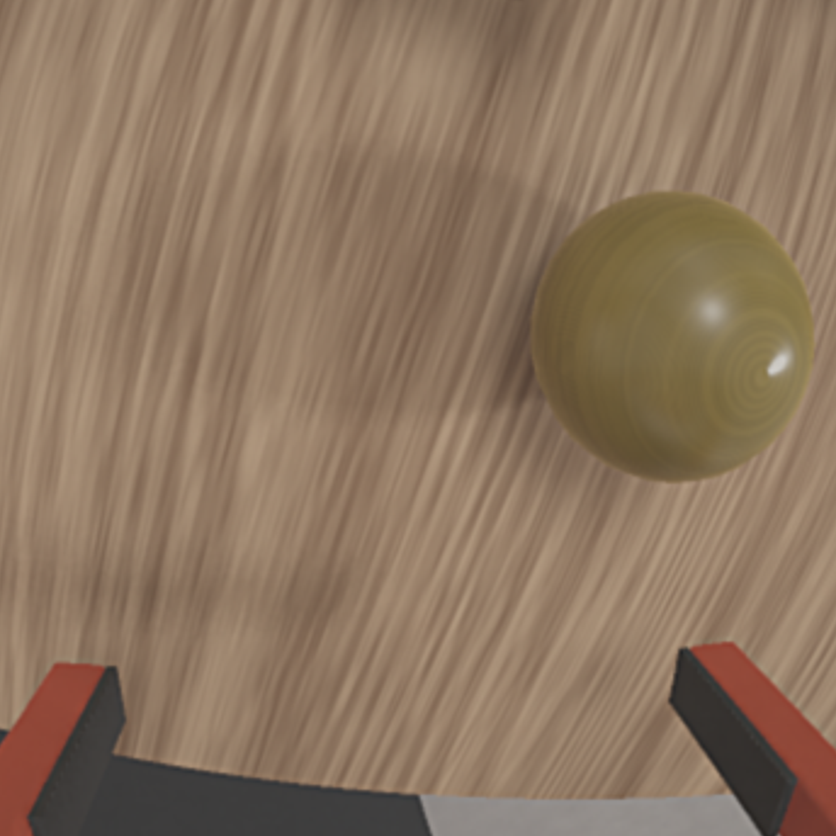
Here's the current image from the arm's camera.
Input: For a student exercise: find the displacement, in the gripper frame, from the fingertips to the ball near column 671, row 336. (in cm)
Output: I can touch the ball near column 671, row 336 with my fingertips by moving 3 cm to the right, 6 cm up and 2 cm back.
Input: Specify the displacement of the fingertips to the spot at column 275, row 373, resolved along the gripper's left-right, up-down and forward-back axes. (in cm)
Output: Reaching the spot at column 275, row 373 means the fingers travel 2 cm to the left, 5 cm up and 2 cm forward.
